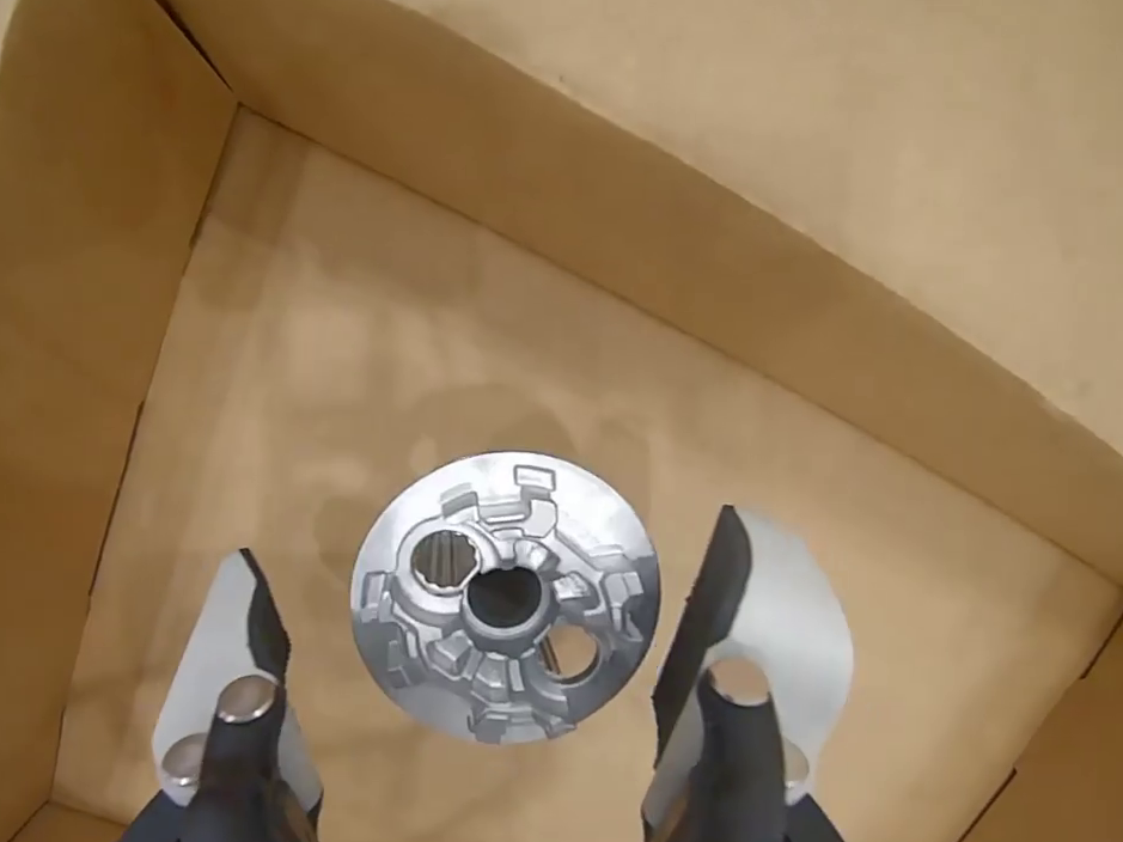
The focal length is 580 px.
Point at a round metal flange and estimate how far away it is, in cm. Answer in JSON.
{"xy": [562, 580], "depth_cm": 12.0}
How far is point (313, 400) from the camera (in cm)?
16.8
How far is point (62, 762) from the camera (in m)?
0.187
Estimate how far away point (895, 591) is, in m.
0.192
